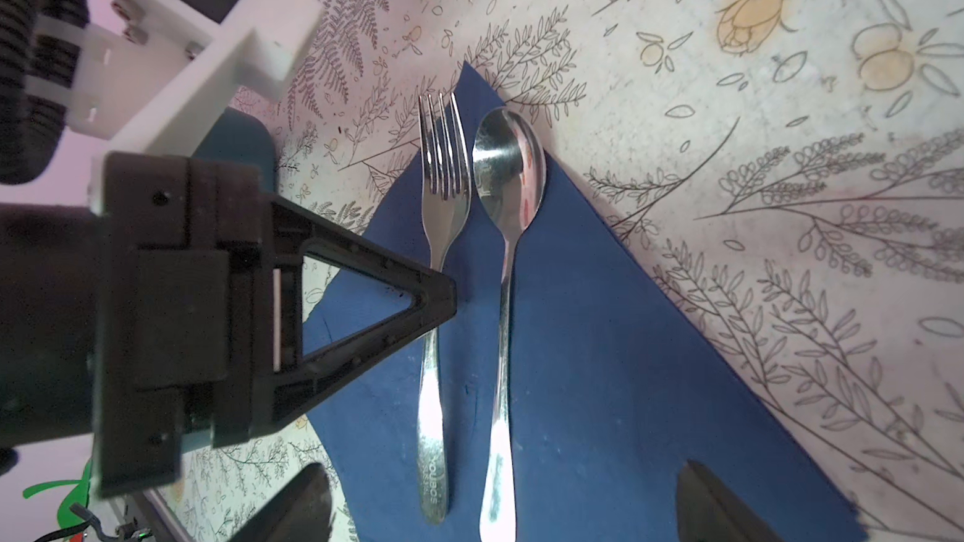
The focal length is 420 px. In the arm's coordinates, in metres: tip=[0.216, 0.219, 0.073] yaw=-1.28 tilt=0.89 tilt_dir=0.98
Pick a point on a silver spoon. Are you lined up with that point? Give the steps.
Silver spoon: pixel (505, 274)
Where the gripper would land if lowered vertically: (607, 435)
Error right in the image ~ -0.040 m
Error up in the image ~ 0.054 m
Image right, in the arm's axes = (cos(yaw), sin(yaw)) = (cos(-1.28), sin(-1.28)) = (0.287, -0.958)
Image up, in the arm's axes = (-sin(yaw), cos(yaw)) = (0.958, 0.287)
Move = error right * image right + error up * image up = -0.040 * (0.287, -0.958) + 0.054 * (0.958, 0.287) = (0.040, 0.054) m
Goal = tip + move = (0.216, 0.219) + (0.040, 0.054) = (0.256, 0.273) m
Length of the move = sqrt(0.040**2 + 0.054**2) = 0.067 m
Lined up (within 0.02 m)? 0.067 >= 0.02, so no
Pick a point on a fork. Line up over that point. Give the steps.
Fork: pixel (442, 198)
Where the gripper would land if lowered vertically: (607, 435)
Error right in the image ~ -0.074 m
Error up in the image ~ 0.090 m
Image right, in the arm's axes = (cos(yaw), sin(yaw)) = (cos(-1.28), sin(-1.28)) = (0.287, -0.958)
Image up, in the arm's axes = (-sin(yaw), cos(yaw)) = (0.958, 0.287)
Move = error right * image right + error up * image up = -0.074 * (0.287, -0.958) + 0.090 * (0.958, 0.287) = (0.065, 0.097) m
Goal = tip + move = (0.216, 0.219) + (0.065, 0.097) = (0.281, 0.316) m
Length of the move = sqrt(0.065**2 + 0.097**2) = 0.117 m
Already lined up (within 0.02 m)? 0.117 >= 0.02, so no
